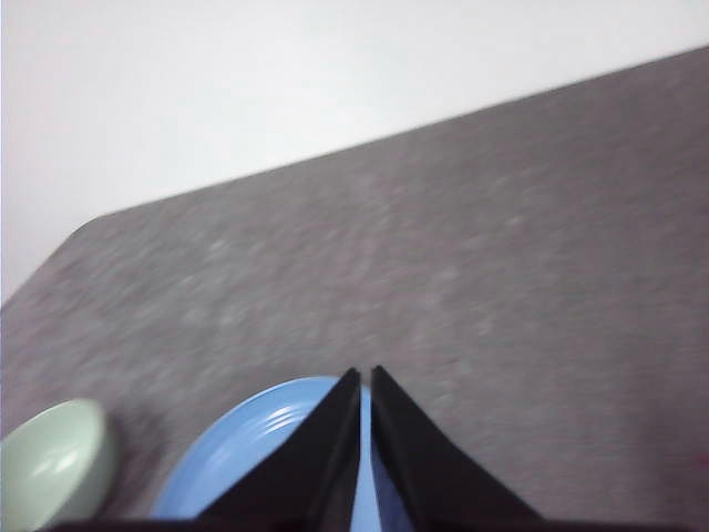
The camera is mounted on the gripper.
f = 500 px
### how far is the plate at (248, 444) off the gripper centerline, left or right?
0.091 m left.

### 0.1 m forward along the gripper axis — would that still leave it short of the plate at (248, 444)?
Yes.

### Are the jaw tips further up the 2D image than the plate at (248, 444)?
Yes.

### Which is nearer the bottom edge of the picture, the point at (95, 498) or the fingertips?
The point at (95, 498).

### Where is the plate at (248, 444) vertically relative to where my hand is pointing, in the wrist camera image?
0.204 m down.

